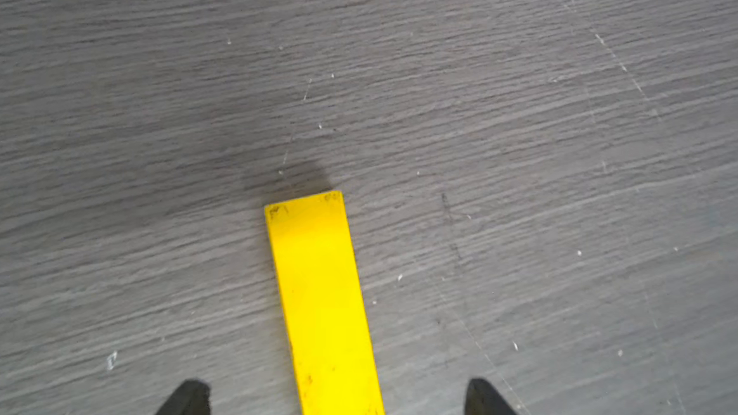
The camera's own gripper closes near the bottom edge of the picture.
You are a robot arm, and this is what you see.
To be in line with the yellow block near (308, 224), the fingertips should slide 0.6 centimeters to the left.
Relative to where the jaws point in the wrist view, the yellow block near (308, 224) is 0.5 centimeters up.
